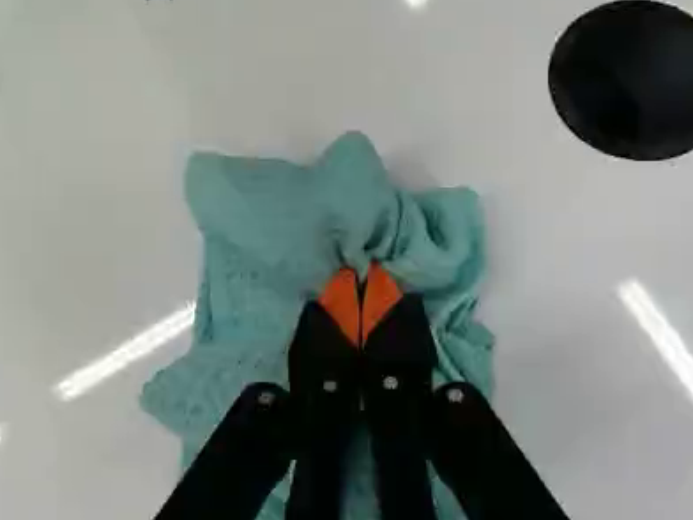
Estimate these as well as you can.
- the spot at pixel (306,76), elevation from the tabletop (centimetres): 0.0
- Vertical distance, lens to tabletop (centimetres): 21.6
